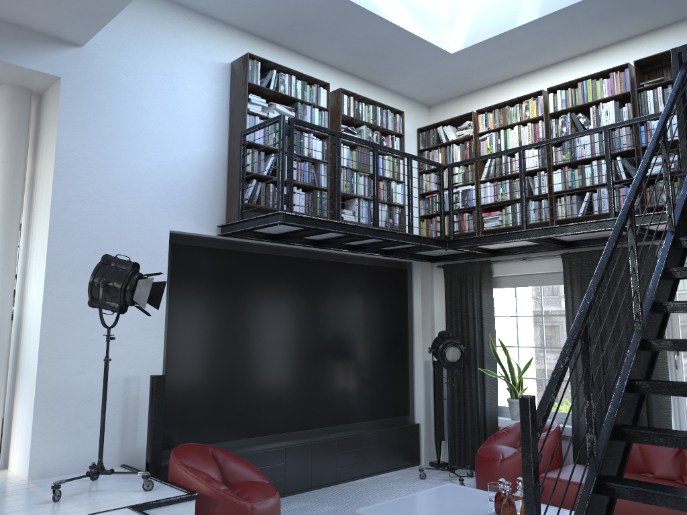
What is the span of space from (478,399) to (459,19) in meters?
4.23

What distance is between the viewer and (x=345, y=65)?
671 cm

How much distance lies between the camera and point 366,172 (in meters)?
6.51

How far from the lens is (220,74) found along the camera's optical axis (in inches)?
224

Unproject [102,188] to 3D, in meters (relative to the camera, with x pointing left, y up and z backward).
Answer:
(1.93, 0.37, -4.78)

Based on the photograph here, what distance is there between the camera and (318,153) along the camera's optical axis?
6.05 m

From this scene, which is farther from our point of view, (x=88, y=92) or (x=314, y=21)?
(x=314, y=21)

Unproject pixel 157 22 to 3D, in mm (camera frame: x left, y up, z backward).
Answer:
(1656, 1880, -5289)

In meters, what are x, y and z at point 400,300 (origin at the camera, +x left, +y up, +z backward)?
(-0.69, -0.81, -7.26)

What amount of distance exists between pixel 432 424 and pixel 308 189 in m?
3.32

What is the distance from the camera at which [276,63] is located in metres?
5.80

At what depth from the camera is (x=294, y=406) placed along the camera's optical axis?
236 inches

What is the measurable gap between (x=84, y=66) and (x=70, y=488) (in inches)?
125

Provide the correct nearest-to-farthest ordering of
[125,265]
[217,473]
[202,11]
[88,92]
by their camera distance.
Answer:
[125,265] < [217,473] < [88,92] < [202,11]

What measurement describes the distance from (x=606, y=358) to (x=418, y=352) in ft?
7.34

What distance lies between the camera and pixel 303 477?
5.86 metres

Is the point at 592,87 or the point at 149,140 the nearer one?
the point at 149,140

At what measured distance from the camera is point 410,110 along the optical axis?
7.64 metres

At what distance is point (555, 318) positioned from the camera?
647 cm

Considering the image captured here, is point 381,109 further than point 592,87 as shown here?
Yes

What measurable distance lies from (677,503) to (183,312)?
4117mm

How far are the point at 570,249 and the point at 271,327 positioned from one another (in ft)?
10.6

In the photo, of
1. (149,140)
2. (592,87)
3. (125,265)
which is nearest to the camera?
(125,265)
